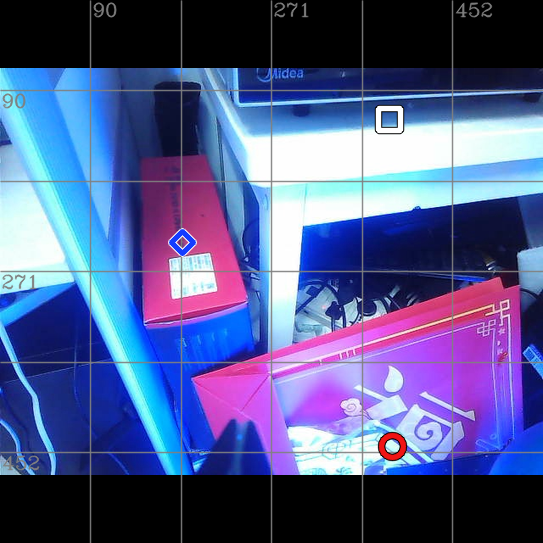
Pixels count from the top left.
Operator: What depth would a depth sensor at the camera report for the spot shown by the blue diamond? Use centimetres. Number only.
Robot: 49
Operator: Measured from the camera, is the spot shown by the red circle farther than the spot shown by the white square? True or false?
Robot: True.
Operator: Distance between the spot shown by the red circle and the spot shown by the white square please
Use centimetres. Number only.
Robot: 42
